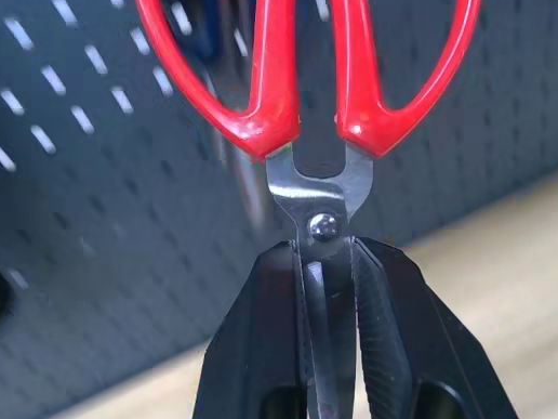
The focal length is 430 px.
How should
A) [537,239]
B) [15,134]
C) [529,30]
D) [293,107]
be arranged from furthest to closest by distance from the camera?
[537,239] > [529,30] > [15,134] > [293,107]

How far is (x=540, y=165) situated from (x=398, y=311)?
1.076ft

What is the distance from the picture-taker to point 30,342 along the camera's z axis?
30.7cm

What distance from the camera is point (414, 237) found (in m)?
0.339

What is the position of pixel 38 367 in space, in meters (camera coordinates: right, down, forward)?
(-0.182, 0.120, 0.323)

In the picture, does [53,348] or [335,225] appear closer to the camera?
[335,225]

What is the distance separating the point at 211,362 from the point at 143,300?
0.261 meters

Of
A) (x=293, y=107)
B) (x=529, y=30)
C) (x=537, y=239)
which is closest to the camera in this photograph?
(x=293, y=107)

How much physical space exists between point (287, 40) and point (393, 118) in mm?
29

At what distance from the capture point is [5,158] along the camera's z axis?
0.221m

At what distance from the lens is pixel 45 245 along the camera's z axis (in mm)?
259

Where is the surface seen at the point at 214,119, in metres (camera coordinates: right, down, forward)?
(-0.014, -0.020, 0.093)

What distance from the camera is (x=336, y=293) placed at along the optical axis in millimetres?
97

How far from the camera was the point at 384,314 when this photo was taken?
0.072 metres

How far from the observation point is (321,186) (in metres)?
0.097

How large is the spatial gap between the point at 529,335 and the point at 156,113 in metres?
0.262

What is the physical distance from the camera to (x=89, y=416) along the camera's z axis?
340 millimetres

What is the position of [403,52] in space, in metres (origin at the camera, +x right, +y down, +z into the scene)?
(0.072, -0.091, 0.244)

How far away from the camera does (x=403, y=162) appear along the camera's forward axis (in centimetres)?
29.4

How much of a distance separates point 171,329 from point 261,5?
290mm

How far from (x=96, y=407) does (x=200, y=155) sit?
0.236 metres

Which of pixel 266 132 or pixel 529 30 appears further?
pixel 529 30

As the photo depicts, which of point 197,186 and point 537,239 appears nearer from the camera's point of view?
point 197,186
